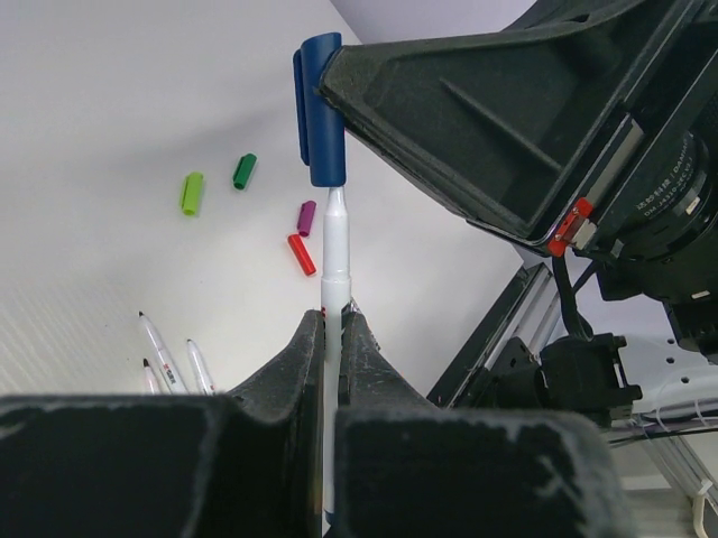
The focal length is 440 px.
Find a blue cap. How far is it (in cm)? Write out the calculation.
Position in the image: (320, 122)
Edge pixels: (316, 35), (322, 187)
Size in the image = √((322 − 316)² + (187 − 35)²) = 152 px
Physical size ≈ 4.0 cm
Distance from the camera = focal length × physical size ÷ size in the image = 440 × 4.0 ÷ 152 = 11.6 cm
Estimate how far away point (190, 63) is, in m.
0.449
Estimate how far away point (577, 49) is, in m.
0.131
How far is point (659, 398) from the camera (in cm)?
37.4
